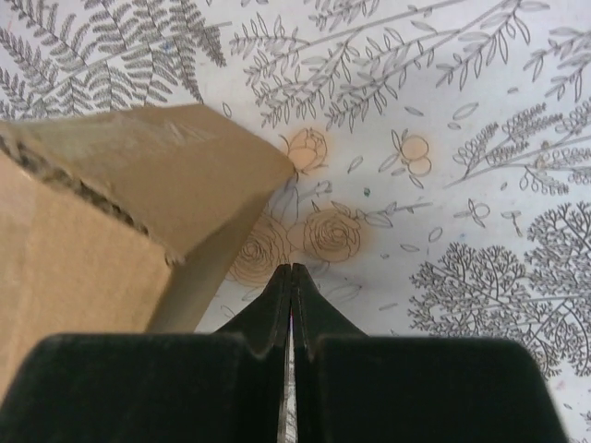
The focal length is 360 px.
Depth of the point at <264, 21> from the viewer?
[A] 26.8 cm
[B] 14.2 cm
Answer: [B]
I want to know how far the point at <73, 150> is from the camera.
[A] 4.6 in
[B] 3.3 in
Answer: [B]
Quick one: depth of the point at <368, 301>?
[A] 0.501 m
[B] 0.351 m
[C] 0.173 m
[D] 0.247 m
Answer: [C]
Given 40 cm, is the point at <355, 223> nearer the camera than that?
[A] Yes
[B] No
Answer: [A]
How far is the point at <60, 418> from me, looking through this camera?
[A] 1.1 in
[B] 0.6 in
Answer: [A]
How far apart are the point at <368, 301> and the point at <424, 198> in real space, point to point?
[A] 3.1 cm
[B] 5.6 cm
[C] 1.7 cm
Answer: [B]
